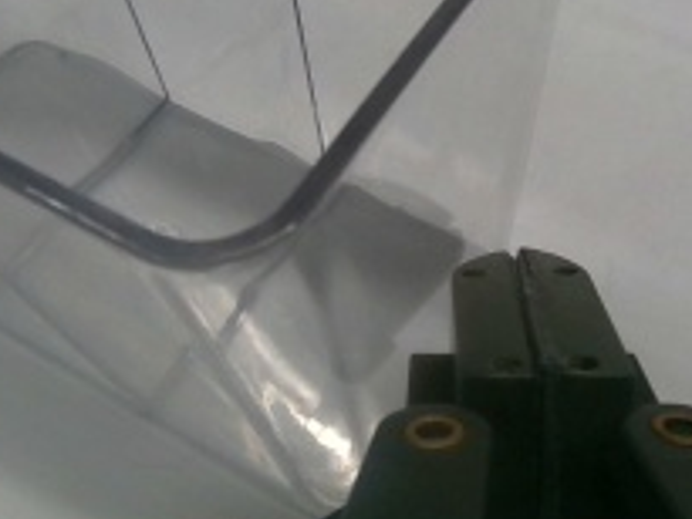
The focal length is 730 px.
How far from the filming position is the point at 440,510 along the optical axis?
6.0 cm

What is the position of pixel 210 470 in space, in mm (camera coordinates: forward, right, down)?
(114, -20, 32)

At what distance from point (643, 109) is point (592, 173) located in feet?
0.077

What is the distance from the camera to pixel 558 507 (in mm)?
74

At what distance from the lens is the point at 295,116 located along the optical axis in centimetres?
18.3

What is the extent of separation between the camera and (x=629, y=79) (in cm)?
16.8

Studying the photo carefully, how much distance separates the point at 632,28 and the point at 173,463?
146 mm

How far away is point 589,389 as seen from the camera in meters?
0.074

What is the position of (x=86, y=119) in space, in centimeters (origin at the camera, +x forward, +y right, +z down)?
(18.5, -6.1, -3.3)

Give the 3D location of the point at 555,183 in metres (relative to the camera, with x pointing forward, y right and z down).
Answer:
(0.155, 0.045, -0.016)

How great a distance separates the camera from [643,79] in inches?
6.62

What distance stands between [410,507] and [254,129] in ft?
0.436

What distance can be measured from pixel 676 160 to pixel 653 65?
2.9 cm

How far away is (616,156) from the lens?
157mm

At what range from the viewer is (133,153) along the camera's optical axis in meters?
0.178

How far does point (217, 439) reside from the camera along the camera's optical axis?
116mm
